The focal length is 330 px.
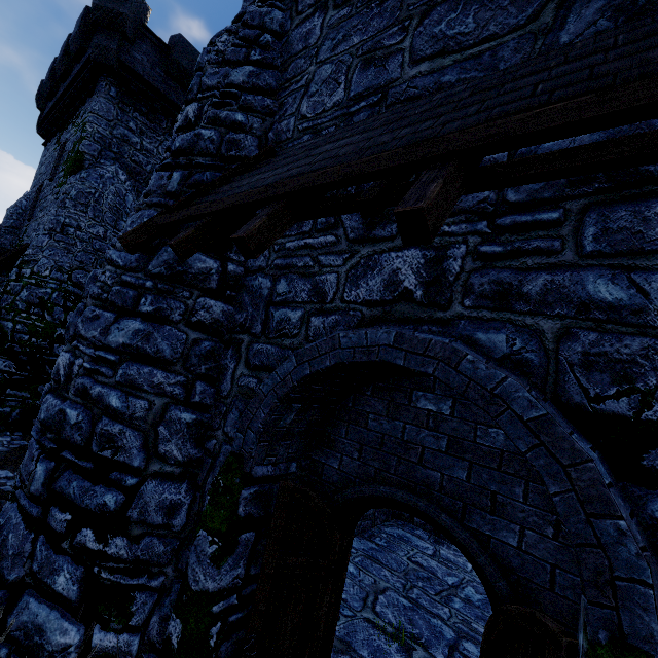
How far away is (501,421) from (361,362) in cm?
116

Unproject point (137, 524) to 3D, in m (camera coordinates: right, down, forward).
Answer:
(-2.11, 2.16, 3.63)

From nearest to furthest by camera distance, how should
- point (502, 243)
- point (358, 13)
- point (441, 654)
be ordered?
point (502, 243) → point (358, 13) → point (441, 654)

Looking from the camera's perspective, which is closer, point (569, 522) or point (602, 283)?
point (569, 522)

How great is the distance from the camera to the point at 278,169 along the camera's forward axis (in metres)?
3.25

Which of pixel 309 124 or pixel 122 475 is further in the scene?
pixel 309 124

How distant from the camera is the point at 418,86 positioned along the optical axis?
3273mm

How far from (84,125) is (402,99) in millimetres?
15685

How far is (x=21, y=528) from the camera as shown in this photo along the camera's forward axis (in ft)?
12.4

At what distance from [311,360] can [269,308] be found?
39.6 inches

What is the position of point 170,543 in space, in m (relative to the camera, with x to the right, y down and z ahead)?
(-1.77, 2.38, 3.66)

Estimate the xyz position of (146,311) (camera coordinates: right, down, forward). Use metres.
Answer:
(-2.31, -0.23, 4.16)

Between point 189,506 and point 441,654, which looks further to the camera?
point 441,654

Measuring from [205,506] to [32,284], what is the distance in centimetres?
1264

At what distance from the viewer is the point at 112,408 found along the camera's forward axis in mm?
3840

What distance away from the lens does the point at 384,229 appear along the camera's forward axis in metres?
3.13

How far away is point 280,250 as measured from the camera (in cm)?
399

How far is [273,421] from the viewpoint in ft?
11.5

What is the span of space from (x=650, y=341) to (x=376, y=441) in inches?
102

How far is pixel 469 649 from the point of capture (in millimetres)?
5438

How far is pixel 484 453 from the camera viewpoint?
10.1ft

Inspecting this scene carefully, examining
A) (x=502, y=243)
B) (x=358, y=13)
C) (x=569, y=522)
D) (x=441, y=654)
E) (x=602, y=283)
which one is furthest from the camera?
(x=441, y=654)

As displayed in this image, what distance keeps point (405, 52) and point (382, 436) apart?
416 cm
